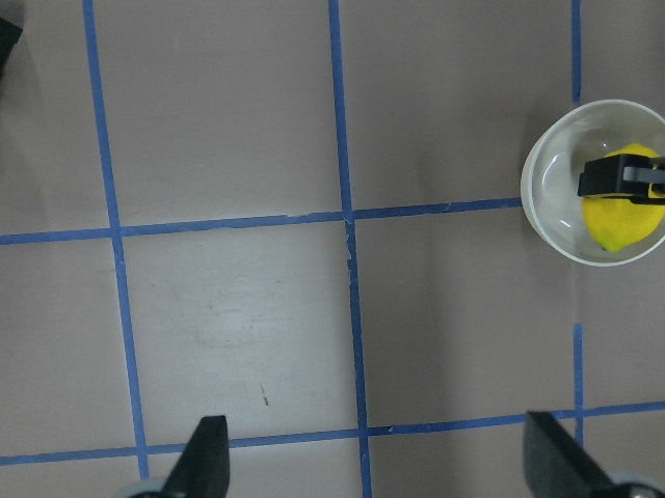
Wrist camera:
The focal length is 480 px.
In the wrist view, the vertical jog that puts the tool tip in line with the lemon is 5.2 cm up.
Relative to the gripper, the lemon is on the right.
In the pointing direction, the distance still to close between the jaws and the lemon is 28.3 cm.
